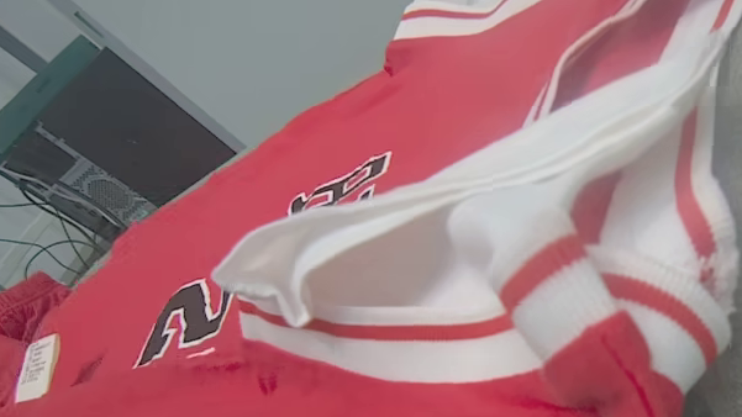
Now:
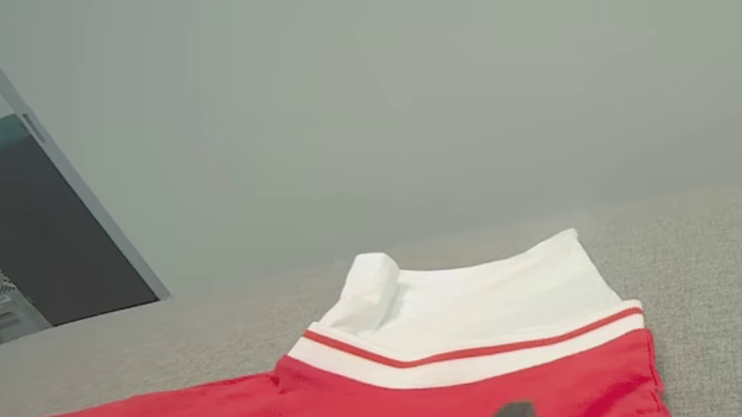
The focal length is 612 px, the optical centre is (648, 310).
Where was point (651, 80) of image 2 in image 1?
out of view
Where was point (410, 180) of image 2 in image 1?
out of view
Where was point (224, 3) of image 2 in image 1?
out of view
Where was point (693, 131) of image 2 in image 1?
out of view
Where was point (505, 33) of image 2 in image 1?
out of view
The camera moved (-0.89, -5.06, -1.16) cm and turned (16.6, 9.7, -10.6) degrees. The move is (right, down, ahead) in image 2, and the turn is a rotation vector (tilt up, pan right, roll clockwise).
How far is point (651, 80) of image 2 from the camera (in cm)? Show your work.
Same point in image 1: out of view, so can't triangulate
Depth by eye ≈ 62.0 cm
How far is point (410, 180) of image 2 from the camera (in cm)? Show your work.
Same point in image 1: out of view, so can't triangulate
Depth by eye ≈ 68.6 cm
